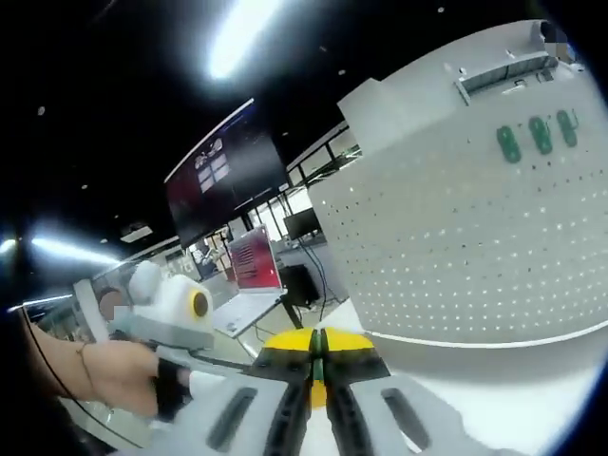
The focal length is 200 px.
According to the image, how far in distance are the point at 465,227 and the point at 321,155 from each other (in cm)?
442.8

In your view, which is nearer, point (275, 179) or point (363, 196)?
point (363, 196)

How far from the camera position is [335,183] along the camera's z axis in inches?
13.86

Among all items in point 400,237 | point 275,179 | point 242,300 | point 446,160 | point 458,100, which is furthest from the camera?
point 458,100

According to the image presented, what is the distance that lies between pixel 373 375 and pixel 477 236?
243 millimetres

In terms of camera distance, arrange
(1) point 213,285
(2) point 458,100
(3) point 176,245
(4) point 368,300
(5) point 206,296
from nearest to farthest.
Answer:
(5) point 206,296 → (4) point 368,300 → (2) point 458,100 → (1) point 213,285 → (3) point 176,245

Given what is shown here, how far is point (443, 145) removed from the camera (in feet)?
0.646

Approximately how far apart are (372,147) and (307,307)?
2.371 metres

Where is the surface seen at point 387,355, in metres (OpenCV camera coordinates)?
(0.147, 0.253, 0.342)

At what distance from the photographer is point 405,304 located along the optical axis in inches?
13.02

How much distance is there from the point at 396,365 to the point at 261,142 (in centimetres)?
67.5

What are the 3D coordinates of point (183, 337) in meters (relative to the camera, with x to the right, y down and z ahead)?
(-0.105, 0.083, 0.118)

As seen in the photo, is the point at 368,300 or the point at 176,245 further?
the point at 176,245

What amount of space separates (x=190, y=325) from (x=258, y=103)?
2.206 ft

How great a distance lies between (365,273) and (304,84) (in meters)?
2.629

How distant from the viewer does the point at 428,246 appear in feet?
0.863

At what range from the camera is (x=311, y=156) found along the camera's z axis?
14.680 feet

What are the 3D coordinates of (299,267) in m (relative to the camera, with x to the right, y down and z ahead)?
(-0.206, 0.436, 2.572)

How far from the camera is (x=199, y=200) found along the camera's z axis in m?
0.681

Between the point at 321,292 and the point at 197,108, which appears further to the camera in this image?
the point at 321,292

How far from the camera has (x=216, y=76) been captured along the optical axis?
1392 mm

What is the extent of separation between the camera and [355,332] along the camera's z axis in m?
0.473

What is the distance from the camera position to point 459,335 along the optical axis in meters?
0.255
